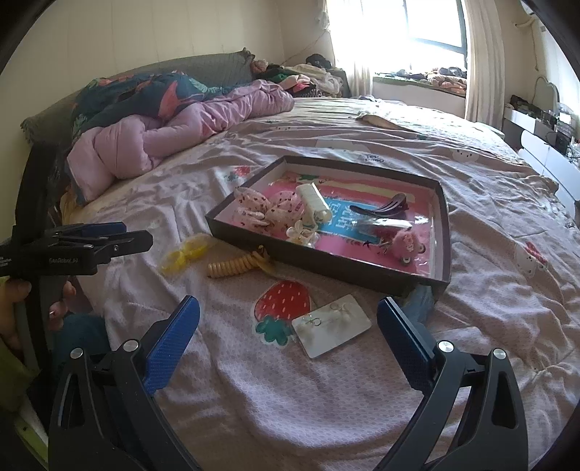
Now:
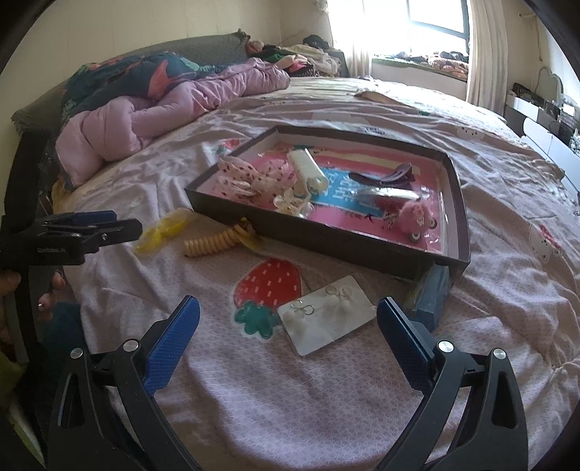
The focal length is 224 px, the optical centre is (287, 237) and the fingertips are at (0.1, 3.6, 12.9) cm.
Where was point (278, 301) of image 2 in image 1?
[291, 315]
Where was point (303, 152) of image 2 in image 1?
[310, 185]
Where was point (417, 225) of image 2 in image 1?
[407, 251]
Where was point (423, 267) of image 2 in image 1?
[410, 286]
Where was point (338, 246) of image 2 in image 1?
[340, 270]
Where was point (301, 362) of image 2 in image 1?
[311, 363]
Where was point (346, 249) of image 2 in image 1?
[347, 272]
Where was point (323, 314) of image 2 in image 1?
[328, 326]
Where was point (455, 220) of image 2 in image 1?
[442, 245]
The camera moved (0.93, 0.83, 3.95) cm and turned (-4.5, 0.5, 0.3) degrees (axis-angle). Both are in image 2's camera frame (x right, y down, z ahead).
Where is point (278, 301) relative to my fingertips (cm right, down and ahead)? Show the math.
In image 1: (291, 315)
Lens distortion: too large to triangulate
Depth ≈ 16.7 cm
Right of the camera = (x - centre x) · depth / focal length = (278 - 287) · 16.7 / 224 = -0.7 cm
Down from the camera = (y - centre y) · depth / focal length = (301 - 237) · 16.7 / 224 = 4.8 cm
From the fingertips = (right, down, depth) - fingertips = (-0.7, 4.8, 16.7) - (0.1, 3.6, 12.9) = (-0.8, 1.2, 3.8) cm
Between the fingers? no
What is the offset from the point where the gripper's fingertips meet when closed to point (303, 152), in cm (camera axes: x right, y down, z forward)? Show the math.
In image 1: (310, 185)
Lens distortion: too large to triangulate
Depth ≈ 26.0 cm
Right of the camera ≈ 2.0 cm
Down from the camera ≈ -10.5 cm
From the fingertips = (right, down, depth) - fingertips = (2.0, -10.5, 26.0) - (0.1, 3.6, 12.9) = (1.9, -14.1, 13.1) cm
Between the fingers? no
